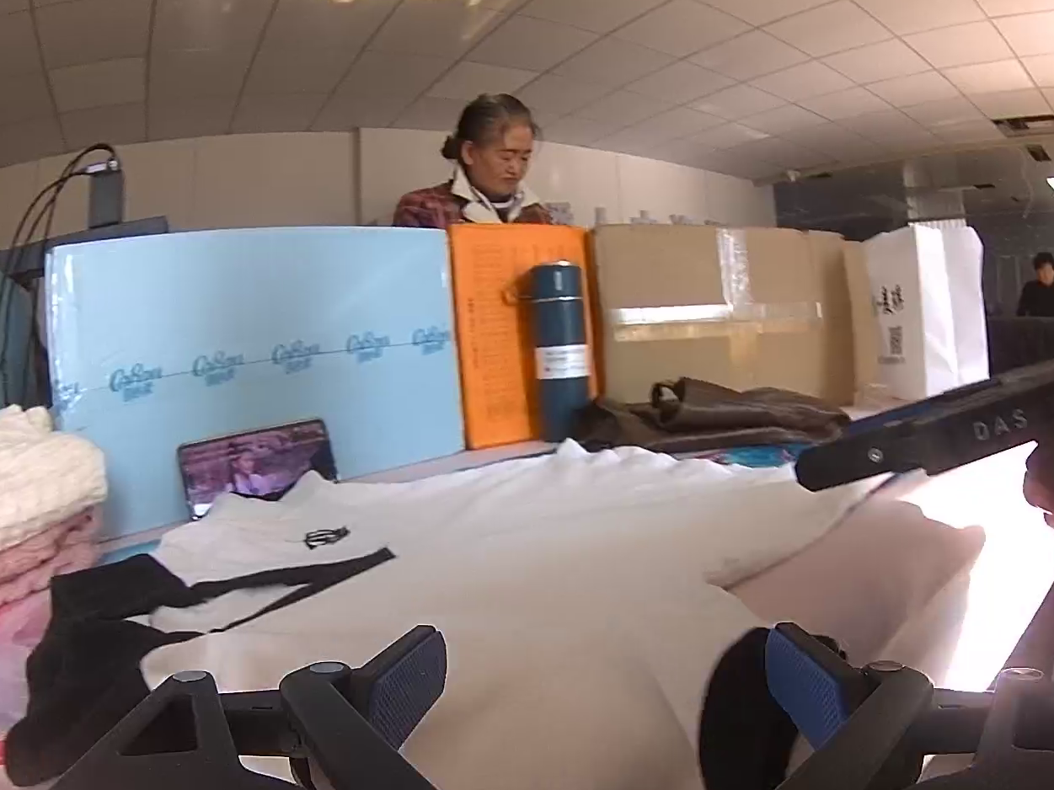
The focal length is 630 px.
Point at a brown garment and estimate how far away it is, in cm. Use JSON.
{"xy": [688, 416], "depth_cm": 57.7}
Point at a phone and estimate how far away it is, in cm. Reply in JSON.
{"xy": [253, 461], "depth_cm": 52.1}
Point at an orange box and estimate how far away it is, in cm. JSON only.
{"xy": [491, 257], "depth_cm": 73.4}
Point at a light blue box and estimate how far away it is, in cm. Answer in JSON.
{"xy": [183, 336], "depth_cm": 47.0}
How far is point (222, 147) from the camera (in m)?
3.248
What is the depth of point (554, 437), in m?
0.758
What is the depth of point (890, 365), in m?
0.872
